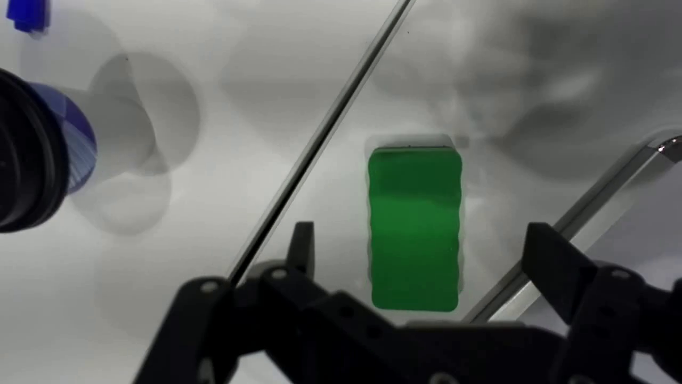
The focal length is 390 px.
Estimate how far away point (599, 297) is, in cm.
9.7
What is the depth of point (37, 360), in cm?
35.2
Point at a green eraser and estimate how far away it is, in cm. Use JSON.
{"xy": [415, 174], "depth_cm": 24.1}
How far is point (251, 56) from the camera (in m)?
0.257
